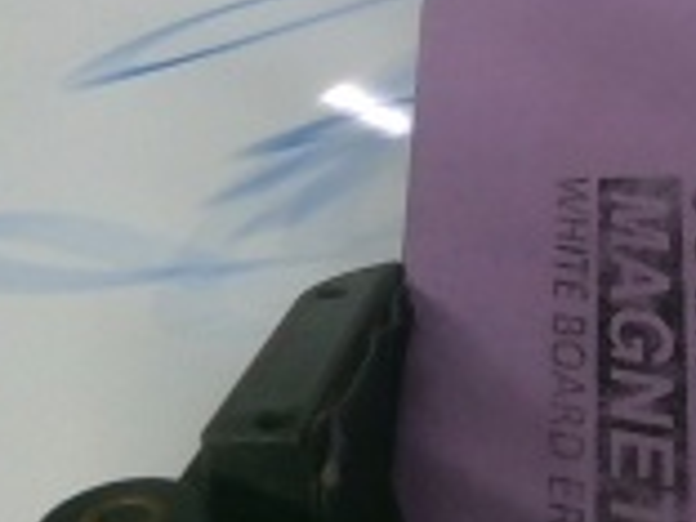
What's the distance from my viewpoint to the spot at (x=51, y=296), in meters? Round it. 0.15 m
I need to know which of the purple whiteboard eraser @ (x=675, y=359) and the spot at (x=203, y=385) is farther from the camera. The spot at (x=203, y=385)
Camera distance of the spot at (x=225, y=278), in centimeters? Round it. 14 cm
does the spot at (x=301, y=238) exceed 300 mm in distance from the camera No
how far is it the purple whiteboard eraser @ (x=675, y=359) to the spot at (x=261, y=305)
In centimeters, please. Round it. 7 cm
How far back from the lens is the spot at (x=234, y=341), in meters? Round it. 0.14 m
